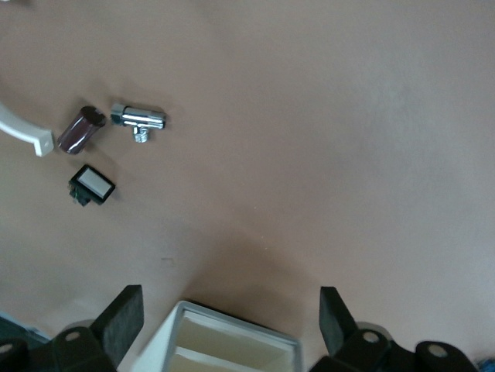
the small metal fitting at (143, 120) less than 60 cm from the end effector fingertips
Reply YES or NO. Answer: YES
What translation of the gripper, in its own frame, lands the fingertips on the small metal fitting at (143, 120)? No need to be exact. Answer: left by 11 cm / up by 12 cm / forward by 18 cm
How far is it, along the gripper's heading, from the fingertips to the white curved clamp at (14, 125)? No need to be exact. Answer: 21 cm
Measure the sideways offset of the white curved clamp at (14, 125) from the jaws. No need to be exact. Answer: left by 27 cm
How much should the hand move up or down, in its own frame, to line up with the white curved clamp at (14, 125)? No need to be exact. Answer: up by 12 cm
